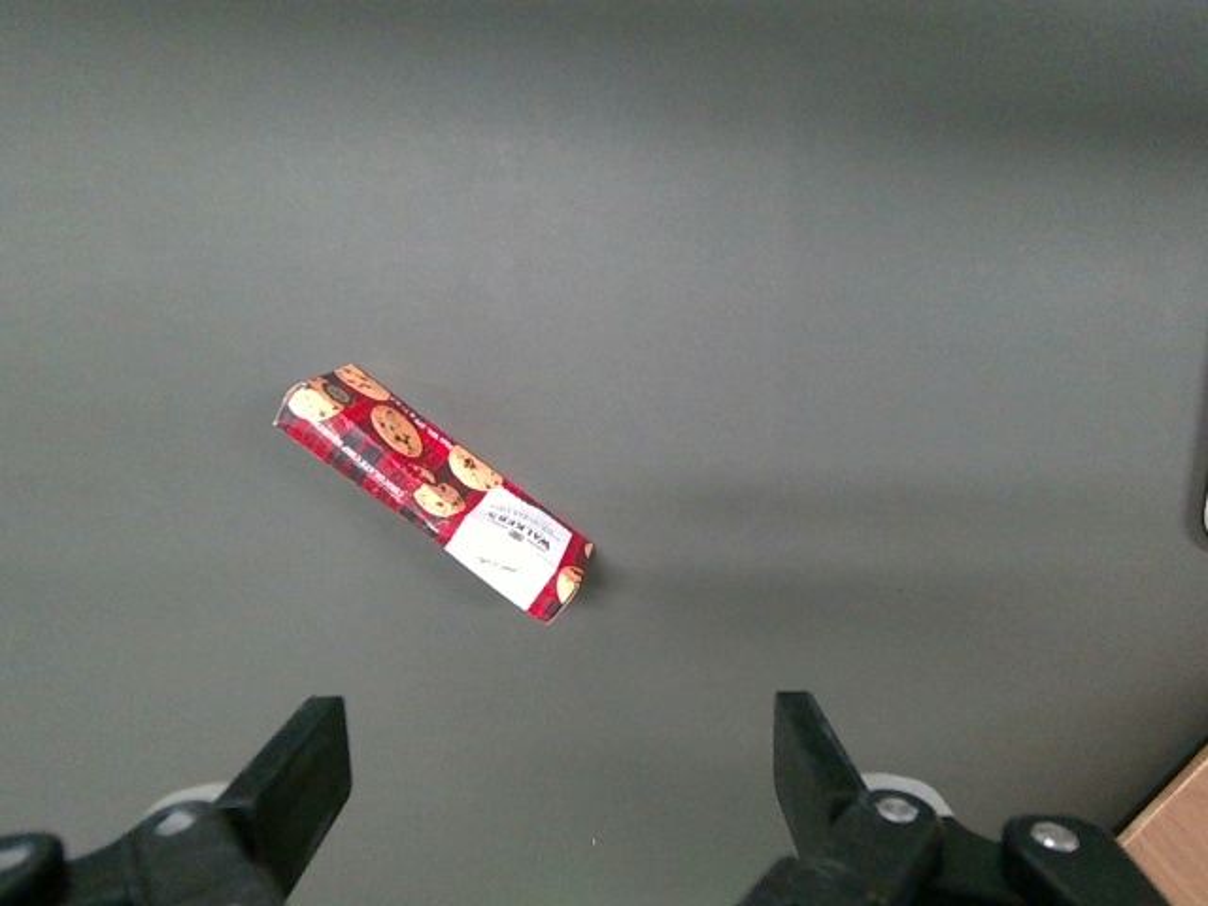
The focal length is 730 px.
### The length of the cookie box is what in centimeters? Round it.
24

